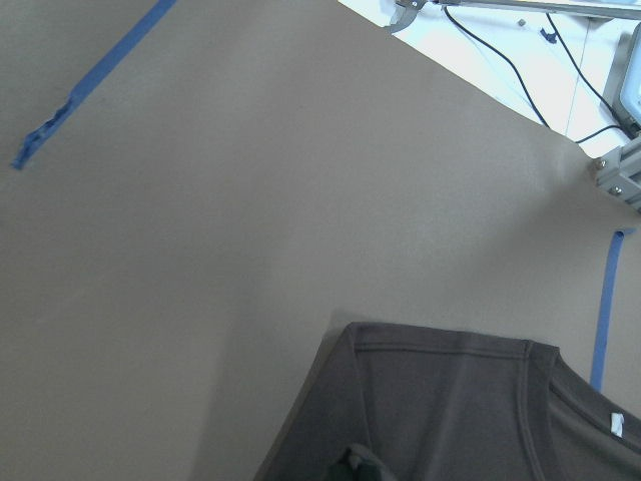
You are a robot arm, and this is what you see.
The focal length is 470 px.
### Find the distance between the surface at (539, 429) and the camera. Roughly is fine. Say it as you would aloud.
twelve inches

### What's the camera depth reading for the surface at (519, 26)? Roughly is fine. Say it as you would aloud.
twenty-five inches

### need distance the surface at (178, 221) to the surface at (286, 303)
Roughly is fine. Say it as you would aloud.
three inches

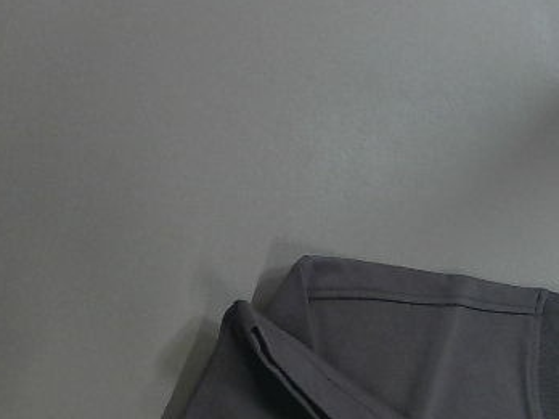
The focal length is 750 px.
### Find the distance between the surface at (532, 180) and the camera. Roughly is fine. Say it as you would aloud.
fifteen inches

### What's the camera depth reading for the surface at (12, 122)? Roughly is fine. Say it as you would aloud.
eleven inches

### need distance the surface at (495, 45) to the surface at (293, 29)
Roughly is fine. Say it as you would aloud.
five inches

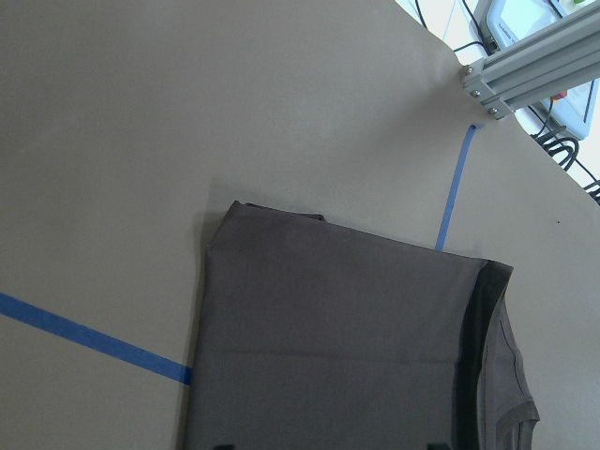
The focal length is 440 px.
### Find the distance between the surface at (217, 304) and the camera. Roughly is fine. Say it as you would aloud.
twelve inches

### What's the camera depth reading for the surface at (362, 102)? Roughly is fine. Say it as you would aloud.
sixteen inches

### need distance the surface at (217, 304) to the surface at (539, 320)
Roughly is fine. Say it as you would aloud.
fifteen inches

